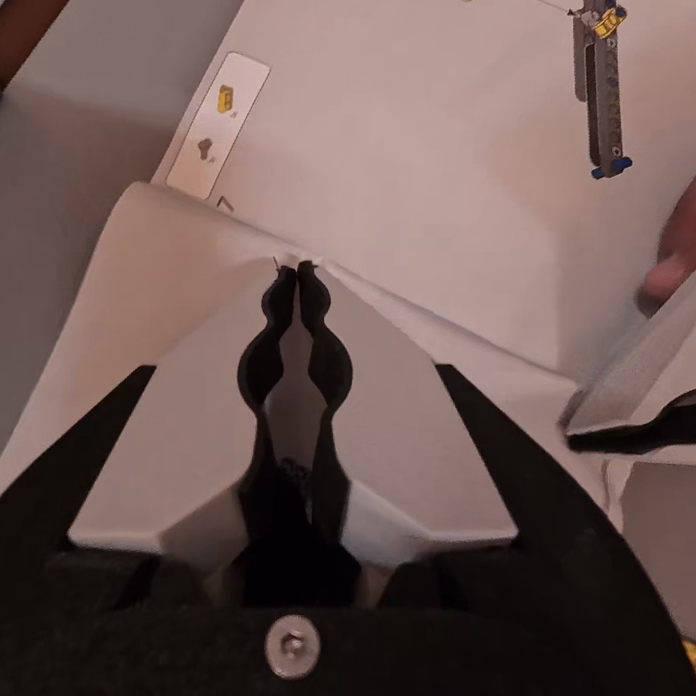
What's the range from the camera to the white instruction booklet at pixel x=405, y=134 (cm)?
16.2 cm or so.
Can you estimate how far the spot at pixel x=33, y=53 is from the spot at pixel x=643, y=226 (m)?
Close to 0.228 m.
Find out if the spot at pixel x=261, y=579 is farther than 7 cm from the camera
Yes
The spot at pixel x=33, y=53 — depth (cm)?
About 15.4 cm from the camera.
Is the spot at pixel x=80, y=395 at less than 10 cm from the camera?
No
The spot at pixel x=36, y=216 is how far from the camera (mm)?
Roughly 151 mm from the viewpoint.
